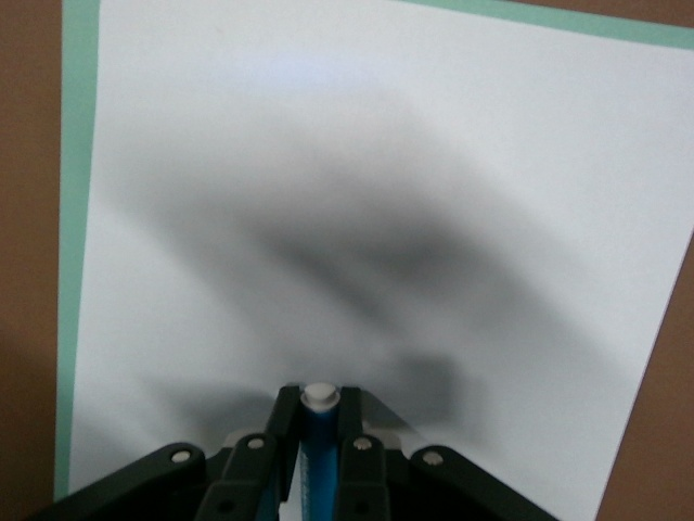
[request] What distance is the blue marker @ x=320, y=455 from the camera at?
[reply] 147 mm
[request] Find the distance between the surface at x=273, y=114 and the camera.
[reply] 143 mm
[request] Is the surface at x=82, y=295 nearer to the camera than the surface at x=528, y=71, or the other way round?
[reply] the surface at x=528, y=71
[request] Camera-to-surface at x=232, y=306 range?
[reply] 157 mm
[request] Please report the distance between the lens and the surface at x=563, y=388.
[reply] 154 mm
